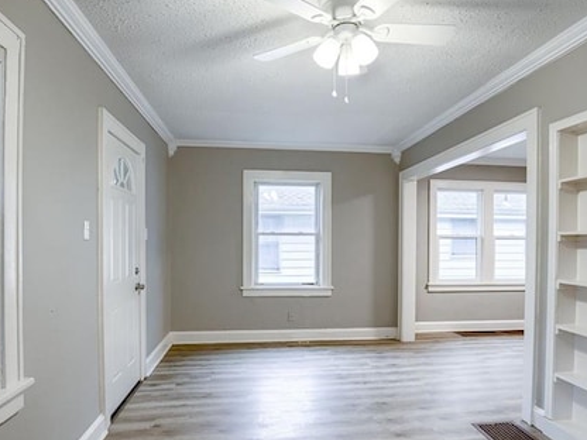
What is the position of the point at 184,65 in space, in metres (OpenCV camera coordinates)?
(-0.75, -1.06, 2.93)

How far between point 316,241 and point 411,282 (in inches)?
52.6

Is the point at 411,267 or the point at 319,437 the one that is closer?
the point at 319,437

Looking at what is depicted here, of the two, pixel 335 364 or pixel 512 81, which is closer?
pixel 512 81

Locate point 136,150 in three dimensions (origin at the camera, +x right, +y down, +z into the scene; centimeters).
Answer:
(-131, -57, 352)

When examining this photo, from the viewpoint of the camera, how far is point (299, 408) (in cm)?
295

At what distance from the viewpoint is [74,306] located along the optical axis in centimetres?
225

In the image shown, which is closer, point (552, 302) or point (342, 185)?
point (552, 302)

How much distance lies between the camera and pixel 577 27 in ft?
7.35

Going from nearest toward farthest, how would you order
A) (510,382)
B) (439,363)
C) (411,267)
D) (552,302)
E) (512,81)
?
(552,302) → (512,81) → (510,382) → (439,363) → (411,267)

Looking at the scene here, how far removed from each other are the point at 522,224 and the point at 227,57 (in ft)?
15.9

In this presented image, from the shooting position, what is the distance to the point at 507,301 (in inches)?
216

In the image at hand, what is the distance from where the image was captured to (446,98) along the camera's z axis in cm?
342

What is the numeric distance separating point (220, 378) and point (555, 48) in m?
3.60

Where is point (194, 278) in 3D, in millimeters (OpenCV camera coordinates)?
(-1225, 744, 5070)

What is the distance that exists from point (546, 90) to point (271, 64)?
183cm

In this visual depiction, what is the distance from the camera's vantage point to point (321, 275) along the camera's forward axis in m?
5.20

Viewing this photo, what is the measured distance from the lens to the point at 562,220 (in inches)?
95.5

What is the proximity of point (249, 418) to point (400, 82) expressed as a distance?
274 cm

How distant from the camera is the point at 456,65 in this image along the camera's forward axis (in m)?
2.79

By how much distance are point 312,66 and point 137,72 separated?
1269 mm

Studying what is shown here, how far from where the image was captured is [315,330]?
509 centimetres

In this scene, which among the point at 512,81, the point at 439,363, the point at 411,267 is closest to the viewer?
the point at 512,81
